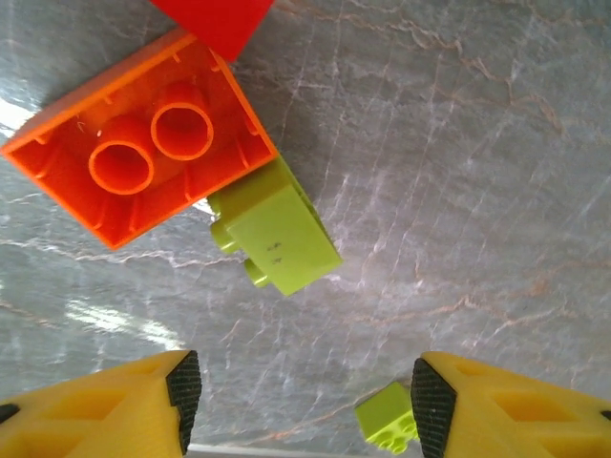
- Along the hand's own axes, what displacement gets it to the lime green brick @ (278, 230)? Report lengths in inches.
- 0.3 in left, then 1.2 in up, then 0.5 in forward
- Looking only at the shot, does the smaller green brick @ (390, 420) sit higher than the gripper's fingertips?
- no
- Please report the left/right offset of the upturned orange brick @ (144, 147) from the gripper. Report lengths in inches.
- 1.4 in left
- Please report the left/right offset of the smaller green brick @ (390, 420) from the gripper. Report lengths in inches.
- 1.9 in right
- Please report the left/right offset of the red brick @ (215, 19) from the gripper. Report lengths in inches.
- 0.6 in left
